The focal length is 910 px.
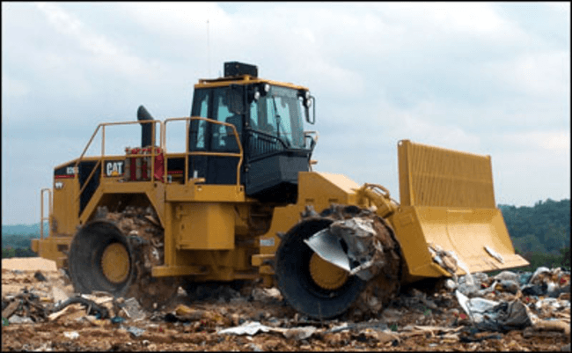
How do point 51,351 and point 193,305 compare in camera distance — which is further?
point 193,305

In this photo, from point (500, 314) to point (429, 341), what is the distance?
39.8 inches

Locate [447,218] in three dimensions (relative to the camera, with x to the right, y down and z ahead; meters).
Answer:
(2.37, 0.62, 13.39)

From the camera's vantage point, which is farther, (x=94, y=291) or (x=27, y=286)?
(x=27, y=286)

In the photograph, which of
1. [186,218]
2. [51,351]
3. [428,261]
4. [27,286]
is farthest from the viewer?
[27,286]

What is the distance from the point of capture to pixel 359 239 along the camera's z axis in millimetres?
11766

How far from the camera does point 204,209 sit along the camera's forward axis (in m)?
13.9

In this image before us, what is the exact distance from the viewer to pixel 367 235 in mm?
11703

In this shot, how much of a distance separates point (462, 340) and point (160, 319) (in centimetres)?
466

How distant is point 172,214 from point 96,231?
4.52ft

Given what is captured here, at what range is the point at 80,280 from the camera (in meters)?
14.7

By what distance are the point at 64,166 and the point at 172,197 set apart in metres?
3.52

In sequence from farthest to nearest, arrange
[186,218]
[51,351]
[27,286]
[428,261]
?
1. [27,286]
2. [186,218]
3. [428,261]
4. [51,351]

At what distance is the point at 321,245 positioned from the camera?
12.1m

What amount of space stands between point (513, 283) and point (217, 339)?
18.6 ft

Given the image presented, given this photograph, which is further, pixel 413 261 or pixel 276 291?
pixel 276 291

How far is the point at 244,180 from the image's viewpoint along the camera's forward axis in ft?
47.0

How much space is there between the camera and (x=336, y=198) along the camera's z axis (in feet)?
42.9

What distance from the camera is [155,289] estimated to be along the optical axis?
14.1 meters

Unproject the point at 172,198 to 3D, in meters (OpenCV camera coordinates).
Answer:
(-1.76, 0.34, 14.09)

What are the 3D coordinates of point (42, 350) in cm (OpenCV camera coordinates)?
(-265, 190, 993)

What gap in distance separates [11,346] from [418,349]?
4.53m

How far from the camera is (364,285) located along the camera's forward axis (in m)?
11.8
